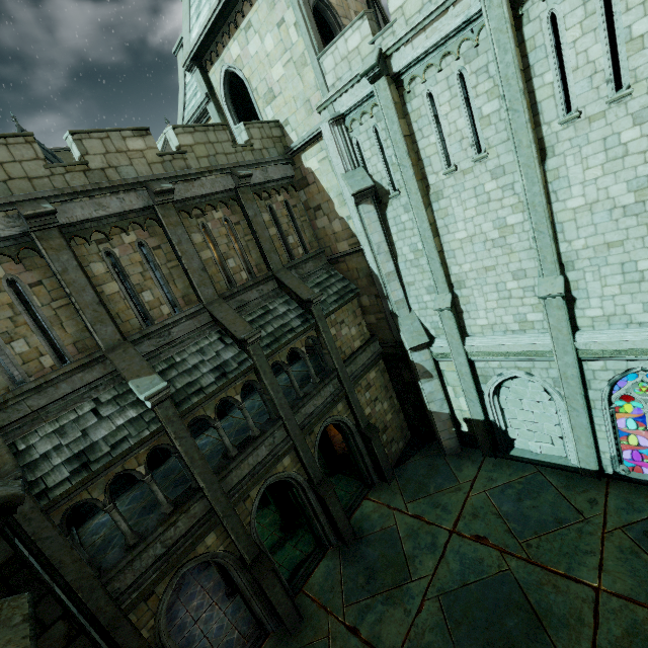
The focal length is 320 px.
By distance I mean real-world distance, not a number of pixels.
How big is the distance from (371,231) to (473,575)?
12114 millimetres

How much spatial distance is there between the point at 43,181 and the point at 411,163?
10.6m

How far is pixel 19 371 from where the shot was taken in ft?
25.9

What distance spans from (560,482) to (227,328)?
13066 millimetres

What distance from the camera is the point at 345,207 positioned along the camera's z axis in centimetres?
1368

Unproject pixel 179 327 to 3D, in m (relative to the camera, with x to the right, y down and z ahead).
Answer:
(-4.70, 0.12, 10.55)

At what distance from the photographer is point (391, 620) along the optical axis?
9.85 m

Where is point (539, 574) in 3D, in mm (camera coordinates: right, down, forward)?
(6303, 7342, 9492)

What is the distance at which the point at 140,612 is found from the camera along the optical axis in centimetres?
816

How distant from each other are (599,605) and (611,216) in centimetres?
1018

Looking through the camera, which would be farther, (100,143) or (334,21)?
(334,21)

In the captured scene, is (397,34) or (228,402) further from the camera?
(228,402)

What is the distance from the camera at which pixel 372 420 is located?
14.7m

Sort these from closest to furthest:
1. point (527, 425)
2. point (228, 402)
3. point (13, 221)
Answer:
point (13, 221) < point (527, 425) < point (228, 402)

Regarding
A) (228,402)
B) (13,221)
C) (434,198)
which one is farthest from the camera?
(228,402)

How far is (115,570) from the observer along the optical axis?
7754mm

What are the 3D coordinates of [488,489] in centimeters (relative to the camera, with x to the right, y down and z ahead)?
(639, 643, 1259)

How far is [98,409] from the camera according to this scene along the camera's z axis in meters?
8.45

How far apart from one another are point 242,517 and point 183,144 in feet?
40.7

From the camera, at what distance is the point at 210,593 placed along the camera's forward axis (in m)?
13.2

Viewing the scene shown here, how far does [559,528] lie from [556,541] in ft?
1.61

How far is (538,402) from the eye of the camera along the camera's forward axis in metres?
12.2

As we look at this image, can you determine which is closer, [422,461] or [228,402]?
[422,461]
